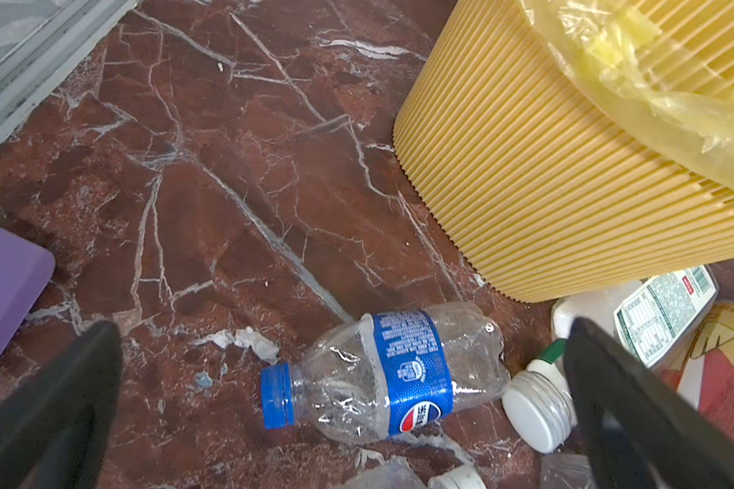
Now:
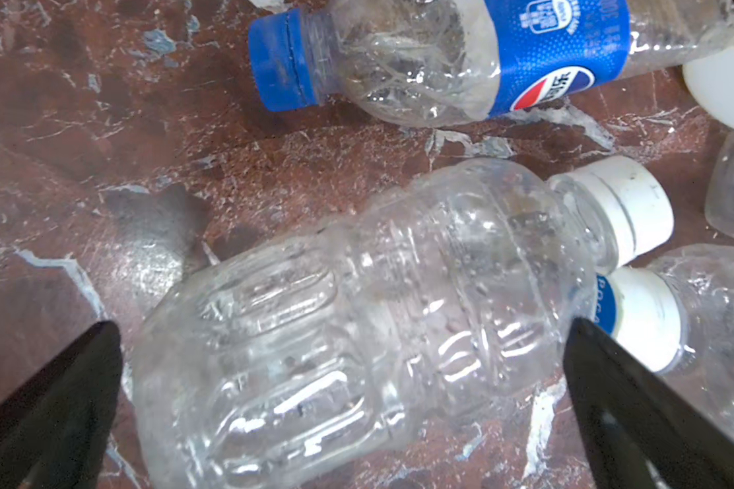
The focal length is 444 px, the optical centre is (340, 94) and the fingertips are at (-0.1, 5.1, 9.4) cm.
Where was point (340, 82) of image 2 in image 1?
[307, 409]
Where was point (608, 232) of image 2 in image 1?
out of view
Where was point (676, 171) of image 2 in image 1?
[518, 488]
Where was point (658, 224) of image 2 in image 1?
out of view
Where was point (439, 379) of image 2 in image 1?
out of view
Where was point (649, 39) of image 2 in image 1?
[461, 386]
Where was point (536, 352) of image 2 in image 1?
out of view
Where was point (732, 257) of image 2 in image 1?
out of view
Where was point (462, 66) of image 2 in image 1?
[371, 399]
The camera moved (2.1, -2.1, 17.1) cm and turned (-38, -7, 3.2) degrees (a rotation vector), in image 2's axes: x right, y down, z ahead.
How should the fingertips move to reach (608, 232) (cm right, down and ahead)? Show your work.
Match in image 1: out of view, so can't triangulate
Depth ≈ 13.8 cm
Right of the camera ≈ 8.3 cm
Down from the camera ≈ 4.0 cm
Offset = (right, down, depth) - fingertips = (8.3, 4.0, 13.8) - (-0.1, 5.1, 9.4) = (8.4, -1.1, 4.4) cm
If I closed now, would that point be between the fingertips? no
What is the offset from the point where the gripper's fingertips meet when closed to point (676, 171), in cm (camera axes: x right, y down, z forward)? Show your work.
Match in image 1: (518, 488)
Lens distortion: small
Without the rotation = (518, 488) rotated by (38, 7, -3.2) degrees = (540, 121)
Shift in x = 540 - 676 = -136 px
Pixels from centre = 540 - 340 = 200 px
Depth = (focal length × move right - pixels from centre × move ahead) / shift = (444 × 2.1 - 200 × 17.1) / (-136) = (932.4 - 3420) / (-136) = -2487.6 / (-136) = 18.3 cm
Right of the camera ≈ 13.9 cm
Down from the camera ≈ 3.0 cm
Offset = (right, down, depth) - fingertips = (13.9, 3.0, 18.3) - (-0.1, 5.1, 9.4) = (14.0, -2.1, 8.9) cm
If I closed now, would that point be between the fingertips? no
